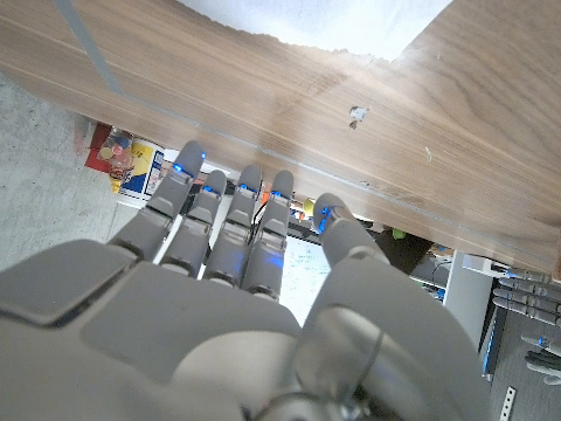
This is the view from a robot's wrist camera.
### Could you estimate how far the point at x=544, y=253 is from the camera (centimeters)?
Roughly 60.1 centimeters.

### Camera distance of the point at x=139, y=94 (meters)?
Roughly 0.356 meters.

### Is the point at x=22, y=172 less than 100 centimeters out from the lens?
Yes.

